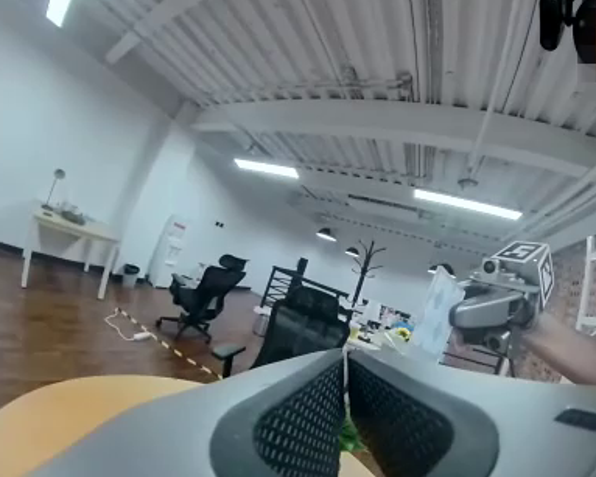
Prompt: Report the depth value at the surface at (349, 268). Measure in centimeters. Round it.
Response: around 480 centimeters

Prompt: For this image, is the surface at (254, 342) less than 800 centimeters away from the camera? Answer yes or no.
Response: yes

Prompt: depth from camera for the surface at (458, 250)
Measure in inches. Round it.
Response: around 167 inches

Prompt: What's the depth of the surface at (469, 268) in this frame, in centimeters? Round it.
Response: around 409 centimeters

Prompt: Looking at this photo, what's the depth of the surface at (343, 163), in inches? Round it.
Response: around 151 inches

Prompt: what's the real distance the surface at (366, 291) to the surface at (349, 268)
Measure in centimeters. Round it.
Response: around 62 centimeters

